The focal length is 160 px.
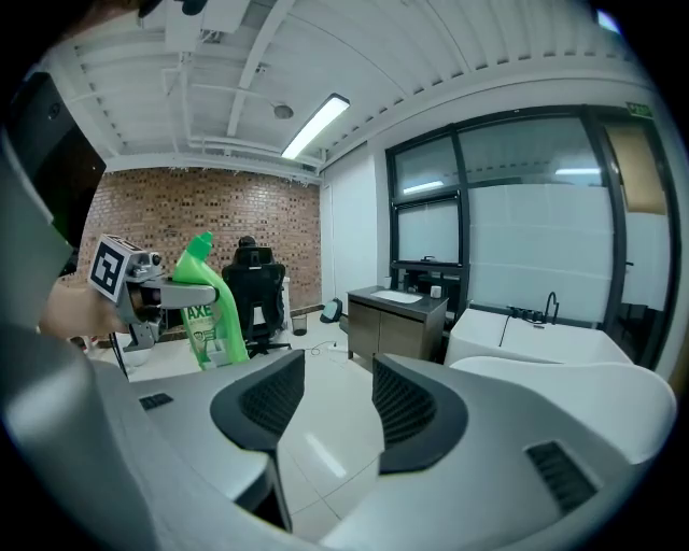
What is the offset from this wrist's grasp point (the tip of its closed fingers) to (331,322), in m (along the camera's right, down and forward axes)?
(-0.148, 0.682, 2.382)

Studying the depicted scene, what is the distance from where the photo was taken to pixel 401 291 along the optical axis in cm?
148.6

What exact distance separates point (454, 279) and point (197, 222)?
10.557ft

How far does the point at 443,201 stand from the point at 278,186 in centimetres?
234.8

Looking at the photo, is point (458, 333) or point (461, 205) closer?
point (458, 333)

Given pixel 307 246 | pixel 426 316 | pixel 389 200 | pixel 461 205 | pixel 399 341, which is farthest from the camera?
pixel 307 246

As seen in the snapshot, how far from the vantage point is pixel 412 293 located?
1.380 meters

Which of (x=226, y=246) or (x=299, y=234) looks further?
(x=299, y=234)

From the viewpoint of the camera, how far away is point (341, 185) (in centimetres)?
231.0

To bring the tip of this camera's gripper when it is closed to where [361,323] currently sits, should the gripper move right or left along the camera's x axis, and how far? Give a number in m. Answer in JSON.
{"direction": "right", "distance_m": 0.185}

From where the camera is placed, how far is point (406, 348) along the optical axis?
3.435 ft

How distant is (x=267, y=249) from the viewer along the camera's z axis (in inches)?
48.02

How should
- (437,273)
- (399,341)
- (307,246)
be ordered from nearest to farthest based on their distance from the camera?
(399,341), (437,273), (307,246)

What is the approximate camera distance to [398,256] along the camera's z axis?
6.750 ft

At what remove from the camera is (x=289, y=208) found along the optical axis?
2494mm

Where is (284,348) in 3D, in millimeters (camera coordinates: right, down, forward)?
(-633, 823, 1700)

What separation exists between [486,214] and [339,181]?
2.012m

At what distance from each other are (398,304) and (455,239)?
104.0 cm

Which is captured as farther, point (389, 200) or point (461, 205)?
point (389, 200)

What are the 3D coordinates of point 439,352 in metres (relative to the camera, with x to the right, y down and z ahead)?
(1.022, 0.799, 1.445)

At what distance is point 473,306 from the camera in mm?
1403

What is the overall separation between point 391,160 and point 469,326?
7.153ft

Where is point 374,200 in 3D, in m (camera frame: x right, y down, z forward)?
(0.405, -0.912, 1.867)

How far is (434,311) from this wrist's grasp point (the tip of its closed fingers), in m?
1.110

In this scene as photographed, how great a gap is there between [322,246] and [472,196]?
7.630 ft

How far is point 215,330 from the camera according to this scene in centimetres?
19.4

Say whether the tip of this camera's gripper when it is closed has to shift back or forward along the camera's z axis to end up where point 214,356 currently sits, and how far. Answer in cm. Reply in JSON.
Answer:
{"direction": "forward", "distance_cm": 8.5}
